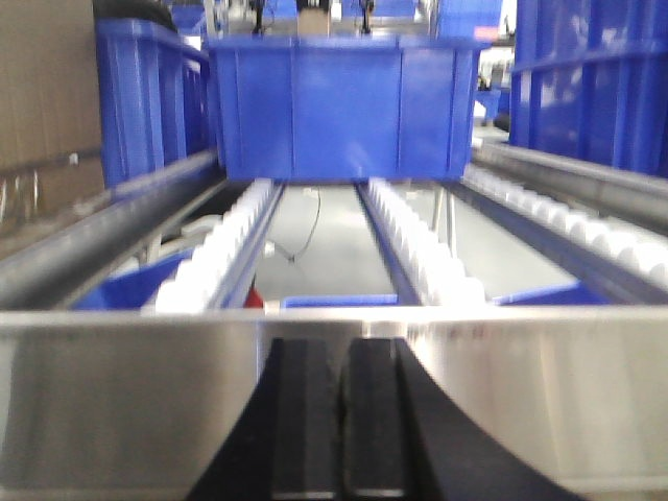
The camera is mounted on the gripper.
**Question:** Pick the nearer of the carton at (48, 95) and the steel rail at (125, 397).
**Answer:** The steel rail, it seems.

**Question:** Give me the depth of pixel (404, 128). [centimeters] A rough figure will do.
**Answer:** I'd estimate 66 centimeters.

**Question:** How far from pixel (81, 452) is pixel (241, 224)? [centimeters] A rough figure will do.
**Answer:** It comes to 26 centimeters.

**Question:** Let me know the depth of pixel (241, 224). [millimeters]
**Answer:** Pixel (241, 224) sits about 439 millimeters away.

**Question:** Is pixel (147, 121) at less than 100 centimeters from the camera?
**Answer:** yes

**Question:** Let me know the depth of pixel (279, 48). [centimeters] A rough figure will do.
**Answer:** It's roughly 62 centimeters from the lens.

